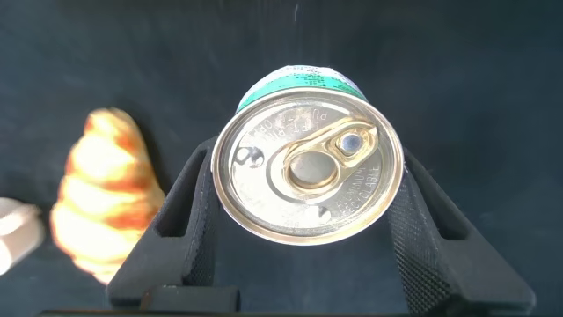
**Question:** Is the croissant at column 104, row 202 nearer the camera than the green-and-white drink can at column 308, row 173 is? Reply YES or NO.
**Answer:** NO

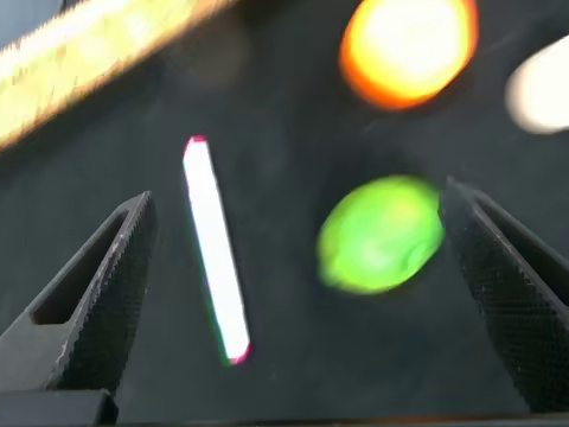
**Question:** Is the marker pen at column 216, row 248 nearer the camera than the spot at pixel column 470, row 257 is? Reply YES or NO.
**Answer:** NO

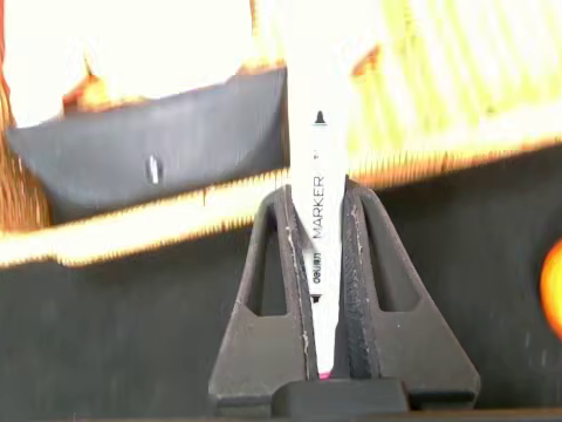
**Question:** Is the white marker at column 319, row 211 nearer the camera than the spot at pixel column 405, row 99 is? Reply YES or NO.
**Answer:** YES

